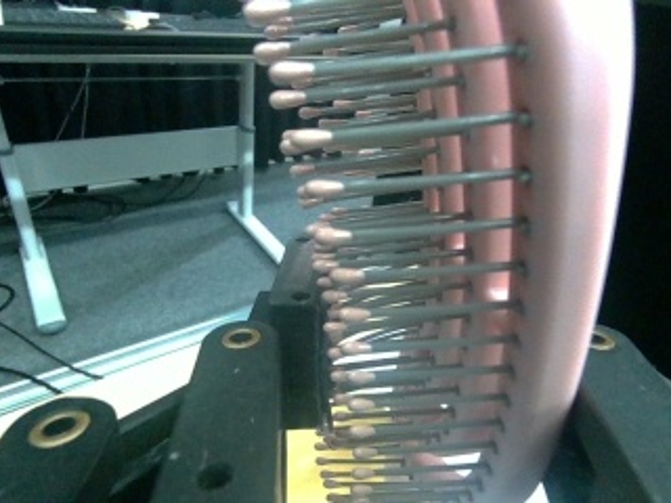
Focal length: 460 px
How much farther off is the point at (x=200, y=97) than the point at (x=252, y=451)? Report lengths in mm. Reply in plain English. From the camera, the point at (x=200, y=97) is more distant than the point at (x=252, y=451) by 1686 mm.
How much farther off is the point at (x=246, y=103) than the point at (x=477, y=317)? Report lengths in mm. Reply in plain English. From the camera, the point at (x=246, y=103) is more distant than the point at (x=477, y=317) by 1512 mm.
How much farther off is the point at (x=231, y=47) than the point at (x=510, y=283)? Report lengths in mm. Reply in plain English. From the camera, the point at (x=231, y=47) is more distant than the point at (x=510, y=283) by 924 mm.
